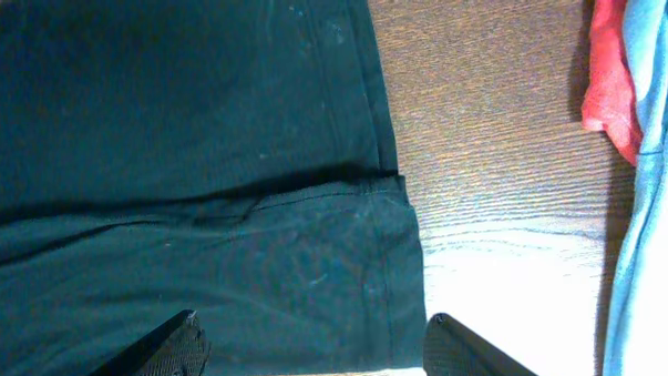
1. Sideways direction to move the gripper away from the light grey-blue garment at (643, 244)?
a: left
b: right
a
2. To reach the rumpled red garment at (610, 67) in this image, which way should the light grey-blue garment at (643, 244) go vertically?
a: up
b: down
a
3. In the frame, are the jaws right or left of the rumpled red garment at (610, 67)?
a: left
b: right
a
